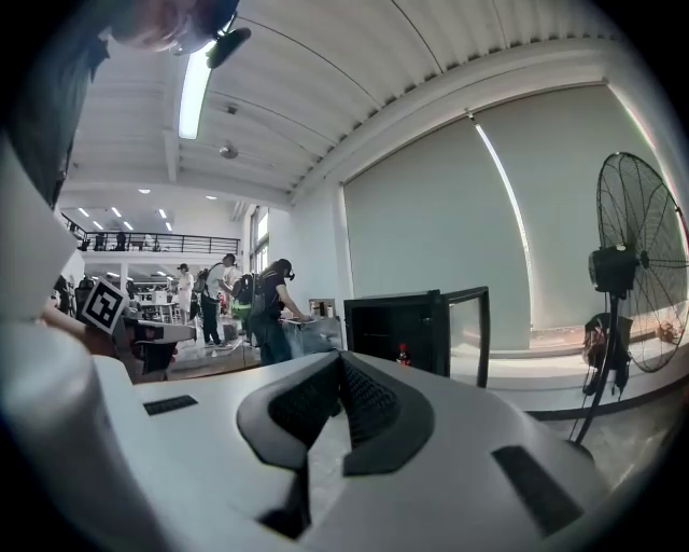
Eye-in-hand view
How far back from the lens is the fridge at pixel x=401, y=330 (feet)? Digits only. 2.0
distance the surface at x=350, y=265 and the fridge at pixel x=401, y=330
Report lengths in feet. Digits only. 5.0
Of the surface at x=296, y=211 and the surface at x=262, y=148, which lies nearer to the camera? surface at x=262, y=148
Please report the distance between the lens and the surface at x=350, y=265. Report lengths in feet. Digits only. 6.9
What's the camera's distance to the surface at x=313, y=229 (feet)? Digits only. 7.7
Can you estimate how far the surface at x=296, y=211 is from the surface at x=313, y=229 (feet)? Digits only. 2.4
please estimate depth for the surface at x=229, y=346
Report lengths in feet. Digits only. 7.6
